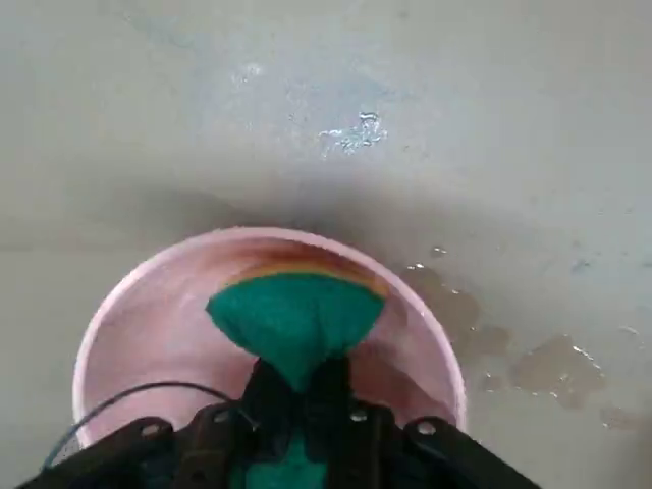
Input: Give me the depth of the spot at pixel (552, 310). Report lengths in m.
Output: Approximately 0.180 m.
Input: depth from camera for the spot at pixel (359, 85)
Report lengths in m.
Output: Approximately 0.163 m.
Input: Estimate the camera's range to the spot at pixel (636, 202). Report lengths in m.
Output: Approximately 0.169 m.
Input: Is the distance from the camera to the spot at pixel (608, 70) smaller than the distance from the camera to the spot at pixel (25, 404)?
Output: Yep.
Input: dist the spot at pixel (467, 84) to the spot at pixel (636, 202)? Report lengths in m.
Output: Approximately 0.090 m.
